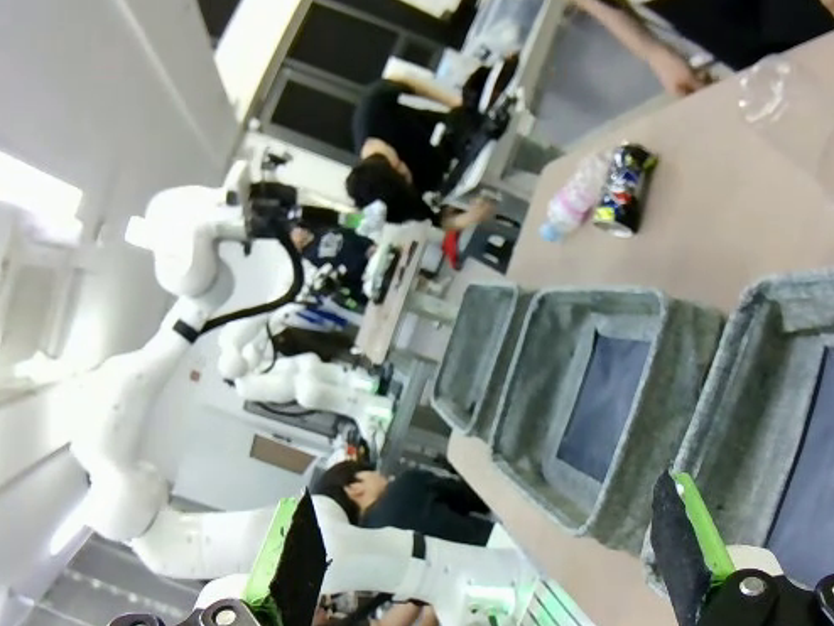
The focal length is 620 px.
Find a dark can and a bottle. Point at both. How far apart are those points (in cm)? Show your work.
Dark can: pixel (617, 213), depth: about 71.6 cm
Bottle: pixel (576, 199), depth: about 86.8 cm
Gap across the image: about 5.5 cm
Depth gap = 86.8 - 71.6 = 15.2 cm
Distance = sqrt(gap across the image^2 + depth gap^2) = sqrt(5.5^2 + 15.2^2) = 16.2 cm
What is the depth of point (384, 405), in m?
2.49
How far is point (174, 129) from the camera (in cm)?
391.6
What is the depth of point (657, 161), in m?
0.73
